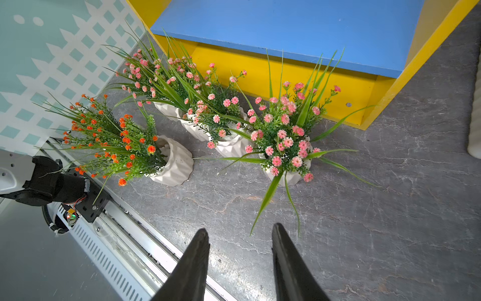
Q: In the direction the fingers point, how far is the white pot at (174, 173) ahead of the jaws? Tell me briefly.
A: The white pot at (174, 173) is 224 mm ahead.
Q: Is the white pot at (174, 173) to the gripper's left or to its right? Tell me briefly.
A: Left, no doubt.
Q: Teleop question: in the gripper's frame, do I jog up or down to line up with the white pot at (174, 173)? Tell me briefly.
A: Move the gripper down.
